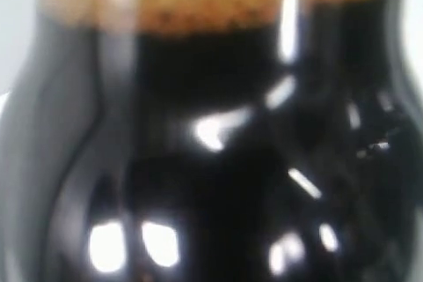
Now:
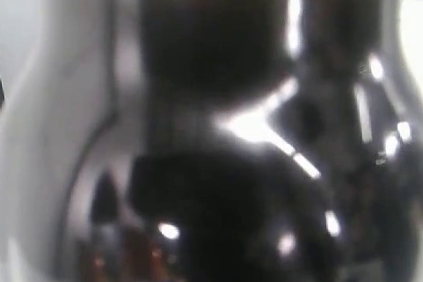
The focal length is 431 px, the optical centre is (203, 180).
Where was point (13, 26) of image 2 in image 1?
out of view
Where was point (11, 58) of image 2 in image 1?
out of view
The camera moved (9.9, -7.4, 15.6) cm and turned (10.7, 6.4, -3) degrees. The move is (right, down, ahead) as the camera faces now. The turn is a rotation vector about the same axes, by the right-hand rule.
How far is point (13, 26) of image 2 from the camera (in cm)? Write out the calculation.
Match in image 1: out of view, so can't triangulate
Estimated depth ≈ 89.3 cm
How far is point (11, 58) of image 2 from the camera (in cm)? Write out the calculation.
Match in image 1: out of view, so can't triangulate
Estimated depth ≈ 92.1 cm
